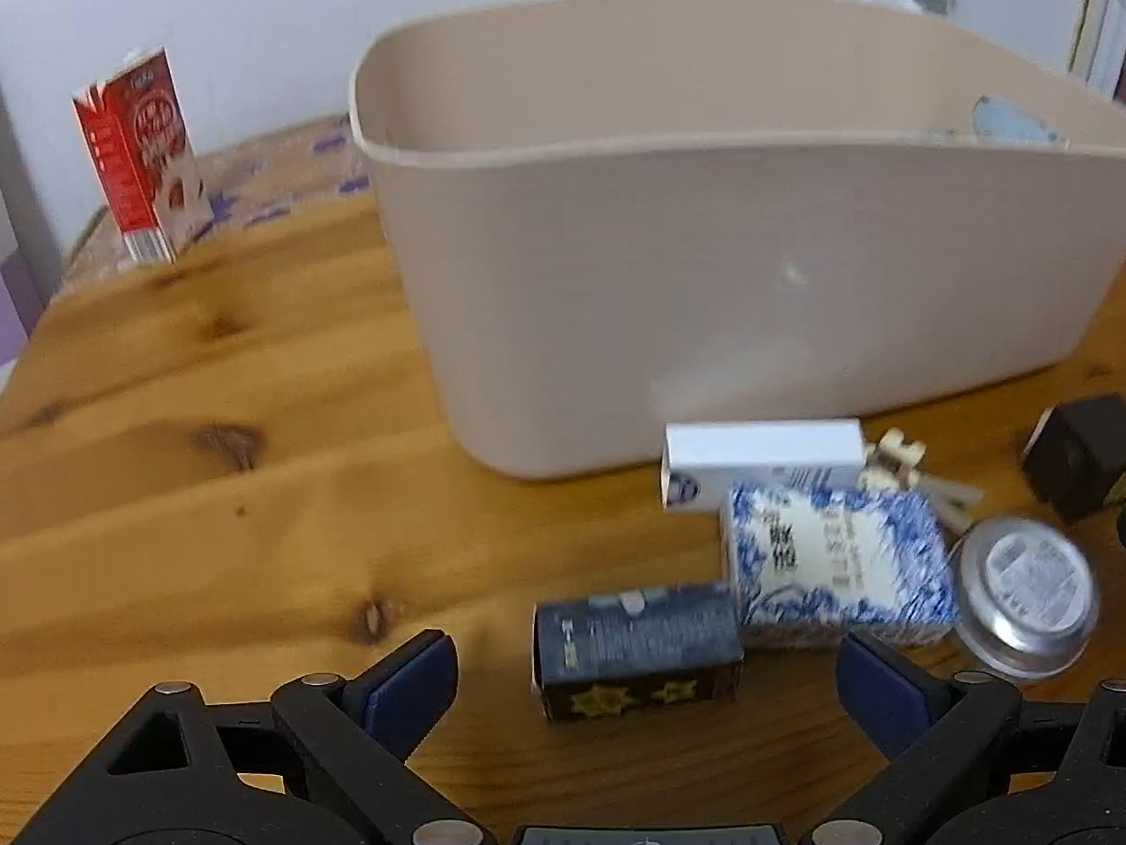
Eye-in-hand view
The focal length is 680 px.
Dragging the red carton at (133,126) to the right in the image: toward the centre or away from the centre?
Toward the centre
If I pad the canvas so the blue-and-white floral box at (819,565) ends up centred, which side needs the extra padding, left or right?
Right
